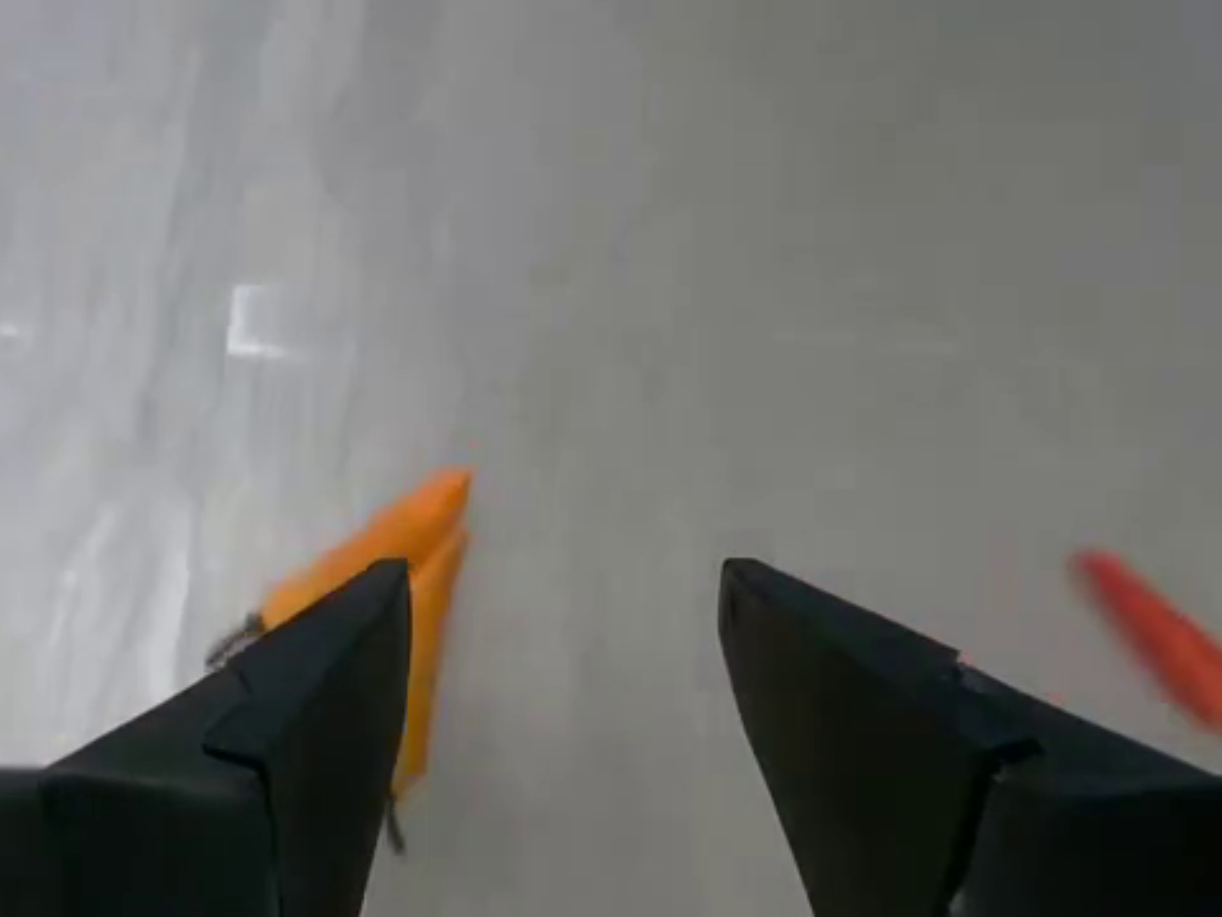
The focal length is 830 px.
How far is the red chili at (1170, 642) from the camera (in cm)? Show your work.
True size: about 1.7 cm
Endpoints: (1146, 672), (1191, 619)
Size in the image = sqrt((1191 - 1146)^2 + (672 - 619)^2) = 70 px
Depth = focal length * true size / size in the image = 830 * 1.7 / 70 = 20.2 cm
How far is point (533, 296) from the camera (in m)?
0.22
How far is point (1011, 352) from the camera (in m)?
0.24
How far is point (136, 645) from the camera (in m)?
0.17
